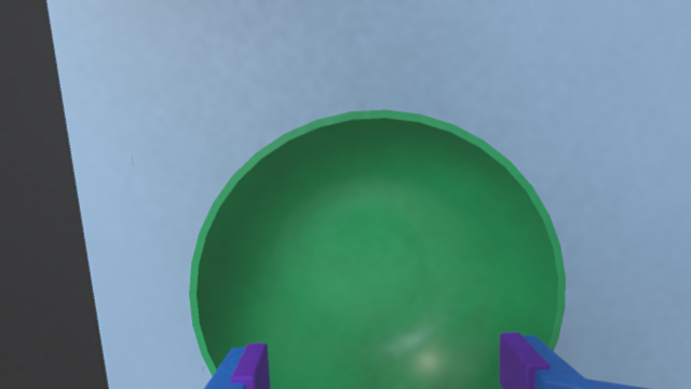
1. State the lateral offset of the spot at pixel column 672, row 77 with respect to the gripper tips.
Right: 14.8 cm.
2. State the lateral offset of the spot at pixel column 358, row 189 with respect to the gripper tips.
Left: 0.5 cm.
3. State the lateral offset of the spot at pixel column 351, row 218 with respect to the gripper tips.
Left: 0.9 cm.
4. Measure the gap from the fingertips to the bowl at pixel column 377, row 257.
8.0 cm.
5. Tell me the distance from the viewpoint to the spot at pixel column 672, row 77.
19.0 cm.
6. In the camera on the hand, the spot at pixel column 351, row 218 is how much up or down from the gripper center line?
Up: 3.1 cm.
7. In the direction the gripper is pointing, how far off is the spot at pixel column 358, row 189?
7.8 cm.
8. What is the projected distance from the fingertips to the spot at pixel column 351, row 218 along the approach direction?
7.9 cm.
